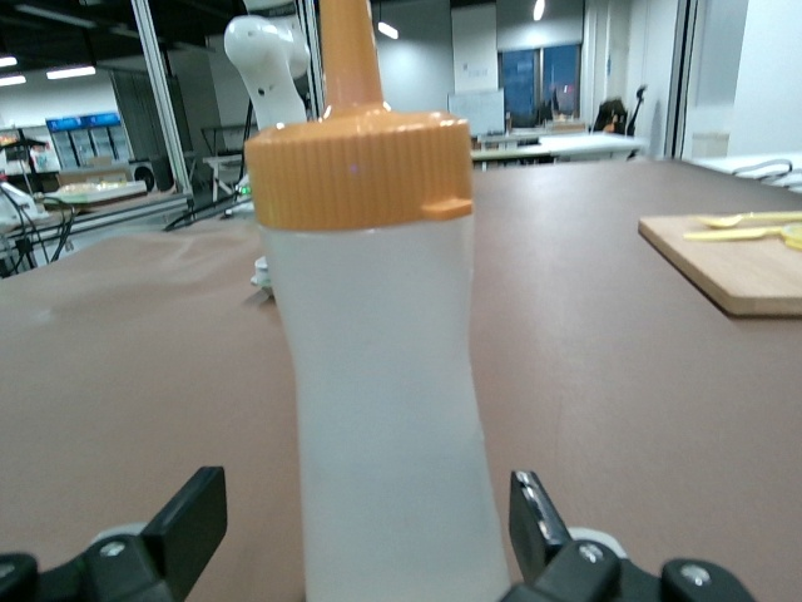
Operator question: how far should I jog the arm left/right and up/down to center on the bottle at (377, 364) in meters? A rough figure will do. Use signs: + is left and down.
+0.00, -0.05
